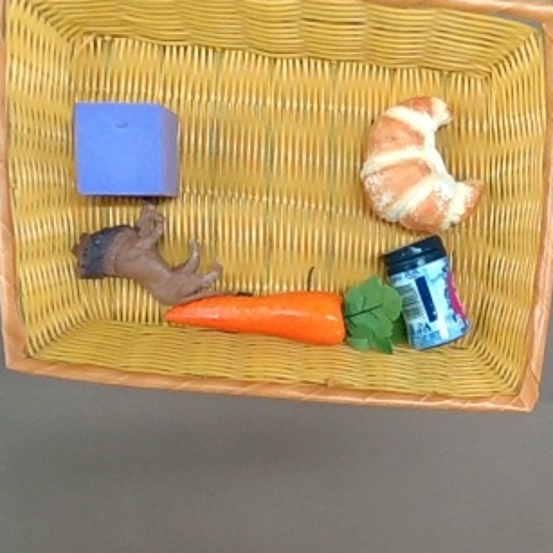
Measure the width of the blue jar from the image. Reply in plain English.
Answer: Maybe 40 mm.
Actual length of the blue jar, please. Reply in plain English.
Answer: Maybe 77 mm.
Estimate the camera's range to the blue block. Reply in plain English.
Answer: Close to 484 mm.
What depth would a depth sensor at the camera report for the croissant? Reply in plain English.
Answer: Roughly 506 mm.
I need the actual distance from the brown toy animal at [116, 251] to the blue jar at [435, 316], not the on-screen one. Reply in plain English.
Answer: I get 246 mm.
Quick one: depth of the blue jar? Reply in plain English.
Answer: The camera is 517 mm from the blue jar.
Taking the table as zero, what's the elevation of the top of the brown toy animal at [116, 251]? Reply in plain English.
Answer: It reaches 29 mm.
